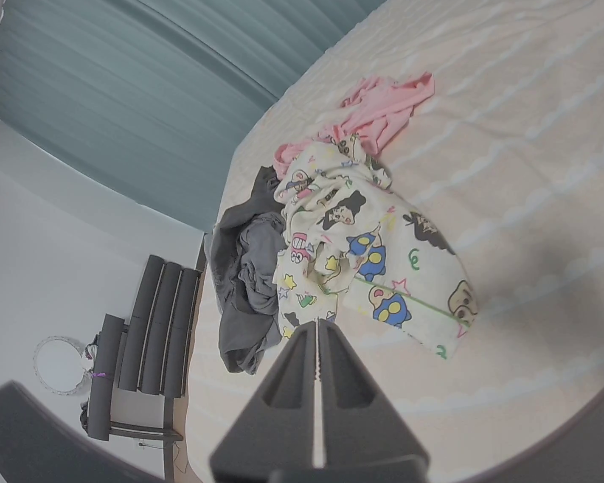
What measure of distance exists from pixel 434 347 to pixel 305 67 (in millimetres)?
1448

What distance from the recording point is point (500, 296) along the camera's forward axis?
0.158m

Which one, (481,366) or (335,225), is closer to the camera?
(481,366)

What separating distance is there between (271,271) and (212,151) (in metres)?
1.556

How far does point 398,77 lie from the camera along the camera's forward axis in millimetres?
349

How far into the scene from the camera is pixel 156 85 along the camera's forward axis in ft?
3.479

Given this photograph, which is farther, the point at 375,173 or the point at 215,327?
the point at 215,327

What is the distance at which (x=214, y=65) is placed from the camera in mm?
1007

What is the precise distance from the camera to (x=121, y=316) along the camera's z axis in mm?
1717

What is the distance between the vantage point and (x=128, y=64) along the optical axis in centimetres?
89.4

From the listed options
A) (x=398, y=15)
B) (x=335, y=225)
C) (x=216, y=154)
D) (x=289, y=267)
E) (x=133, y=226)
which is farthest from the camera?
(x=133, y=226)

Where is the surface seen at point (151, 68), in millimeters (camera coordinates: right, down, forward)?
(-975, -1044, 951)

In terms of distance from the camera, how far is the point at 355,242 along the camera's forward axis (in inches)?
10.08

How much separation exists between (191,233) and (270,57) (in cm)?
190.0

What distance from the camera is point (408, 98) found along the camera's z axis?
294mm

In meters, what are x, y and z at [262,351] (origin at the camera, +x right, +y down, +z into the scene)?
(-0.071, 0.198, 0.380)

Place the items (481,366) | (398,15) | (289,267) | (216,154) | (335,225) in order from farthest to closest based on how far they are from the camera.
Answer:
1. (216,154)
2. (398,15)
3. (289,267)
4. (335,225)
5. (481,366)

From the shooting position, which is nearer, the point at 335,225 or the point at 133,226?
the point at 335,225

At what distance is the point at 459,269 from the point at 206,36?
1.518 metres

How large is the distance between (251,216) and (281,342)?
0.220 metres

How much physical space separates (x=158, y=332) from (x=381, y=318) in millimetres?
2030

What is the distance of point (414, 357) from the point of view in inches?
7.98

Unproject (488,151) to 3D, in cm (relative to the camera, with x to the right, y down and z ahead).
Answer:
(22.0, -9.8, 19.2)
